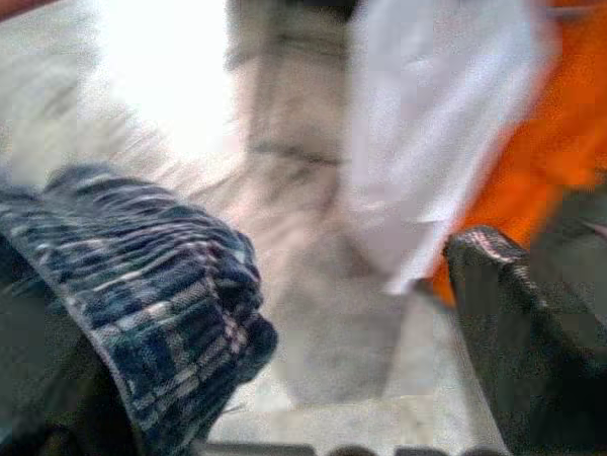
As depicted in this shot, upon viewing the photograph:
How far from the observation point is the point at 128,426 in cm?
6.4

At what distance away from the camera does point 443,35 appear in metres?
0.657

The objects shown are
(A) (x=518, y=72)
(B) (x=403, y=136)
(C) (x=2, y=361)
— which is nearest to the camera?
(C) (x=2, y=361)

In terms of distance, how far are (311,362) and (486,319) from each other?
0.863 meters

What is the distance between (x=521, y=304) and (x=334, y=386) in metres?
0.872

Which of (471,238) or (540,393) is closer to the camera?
(540,393)

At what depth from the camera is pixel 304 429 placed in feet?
2.659

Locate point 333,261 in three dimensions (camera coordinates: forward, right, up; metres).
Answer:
(1.087, 0.078, -0.088)

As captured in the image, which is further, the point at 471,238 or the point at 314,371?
the point at 314,371

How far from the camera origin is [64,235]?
0.351ft

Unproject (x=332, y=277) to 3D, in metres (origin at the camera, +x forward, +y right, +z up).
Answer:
(1.054, 0.073, -0.124)

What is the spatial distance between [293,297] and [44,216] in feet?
2.915

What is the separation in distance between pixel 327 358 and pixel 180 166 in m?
0.676

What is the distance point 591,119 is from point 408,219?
30.0 centimetres

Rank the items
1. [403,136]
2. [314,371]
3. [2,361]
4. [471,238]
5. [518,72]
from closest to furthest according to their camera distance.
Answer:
[2,361], [471,238], [518,72], [403,136], [314,371]

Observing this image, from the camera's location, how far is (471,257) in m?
0.087

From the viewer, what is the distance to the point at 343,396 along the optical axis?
0.868 metres

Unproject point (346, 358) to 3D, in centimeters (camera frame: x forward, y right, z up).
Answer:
(92.4, 9.6, -28.9)

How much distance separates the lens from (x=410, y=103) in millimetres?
714

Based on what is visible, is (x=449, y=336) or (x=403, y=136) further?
(x=449, y=336)

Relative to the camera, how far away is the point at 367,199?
33.22 inches

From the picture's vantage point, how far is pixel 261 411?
32.02 inches
